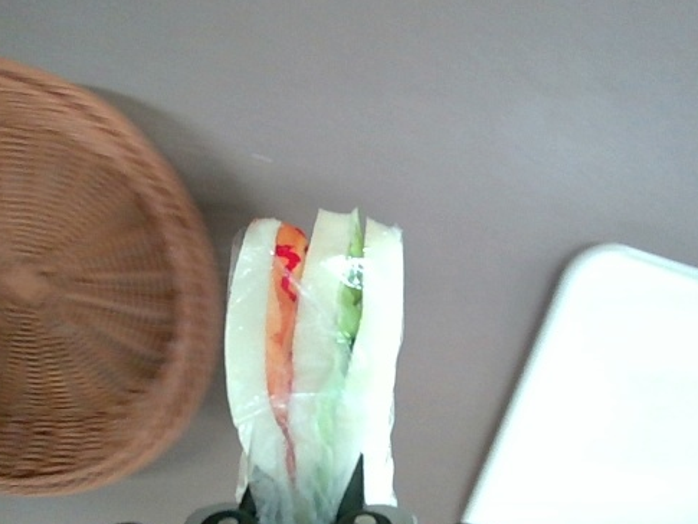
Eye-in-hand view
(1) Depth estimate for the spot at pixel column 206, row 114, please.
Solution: 38.2 cm, roughly.
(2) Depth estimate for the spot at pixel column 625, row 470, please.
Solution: 40.8 cm, roughly.
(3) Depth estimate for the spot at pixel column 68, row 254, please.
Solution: 39.5 cm, roughly.
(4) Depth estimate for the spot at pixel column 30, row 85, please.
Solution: 33.5 cm, roughly.
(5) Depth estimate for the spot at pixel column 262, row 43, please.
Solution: 37.2 cm, roughly.
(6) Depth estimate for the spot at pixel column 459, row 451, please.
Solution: 41.8 cm, roughly.
